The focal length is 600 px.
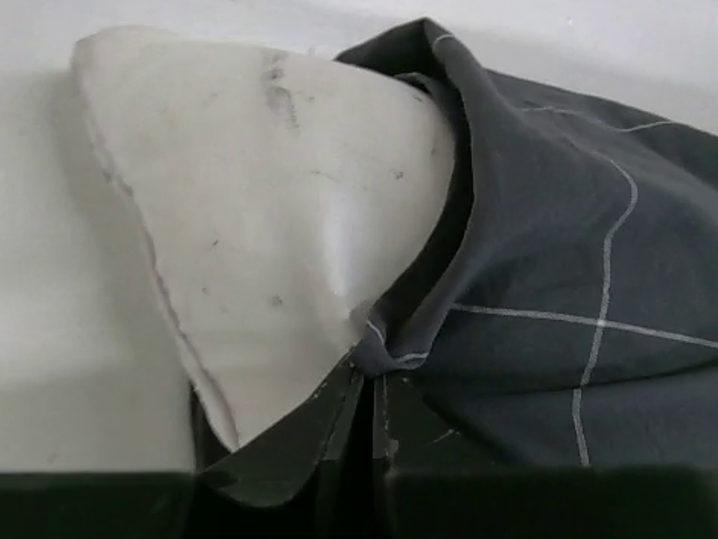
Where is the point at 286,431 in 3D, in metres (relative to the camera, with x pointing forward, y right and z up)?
(0.093, -0.011, -0.026)

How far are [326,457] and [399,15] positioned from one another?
0.701 ft

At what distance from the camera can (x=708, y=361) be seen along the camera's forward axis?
18.0 cm

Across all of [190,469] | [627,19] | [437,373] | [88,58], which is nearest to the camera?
[437,373]

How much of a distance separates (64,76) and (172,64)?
46 millimetres

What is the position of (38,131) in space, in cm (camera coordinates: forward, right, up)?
(19.8, -10.3, 4.4)

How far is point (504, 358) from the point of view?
0.16 m

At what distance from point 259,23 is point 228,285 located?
0.11 meters

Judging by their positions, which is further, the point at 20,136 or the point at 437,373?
the point at 20,136

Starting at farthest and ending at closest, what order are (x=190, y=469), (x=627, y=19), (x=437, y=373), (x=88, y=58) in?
(x=627, y=19), (x=190, y=469), (x=88, y=58), (x=437, y=373)

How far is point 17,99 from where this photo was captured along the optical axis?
0.640 feet

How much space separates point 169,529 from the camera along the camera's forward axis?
0.03 metres

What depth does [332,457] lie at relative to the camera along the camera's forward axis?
8.2 centimetres

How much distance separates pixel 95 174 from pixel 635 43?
27.2cm

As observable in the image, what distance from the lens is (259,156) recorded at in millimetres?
169

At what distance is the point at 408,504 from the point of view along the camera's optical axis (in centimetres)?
3.2

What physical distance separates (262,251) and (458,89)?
7.7 centimetres

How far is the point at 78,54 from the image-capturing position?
186 millimetres

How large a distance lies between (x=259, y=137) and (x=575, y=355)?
0.357ft

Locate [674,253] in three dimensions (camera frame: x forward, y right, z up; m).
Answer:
(0.185, 0.102, 0.005)

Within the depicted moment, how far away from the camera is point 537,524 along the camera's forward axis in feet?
0.10

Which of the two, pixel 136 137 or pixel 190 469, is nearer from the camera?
pixel 136 137
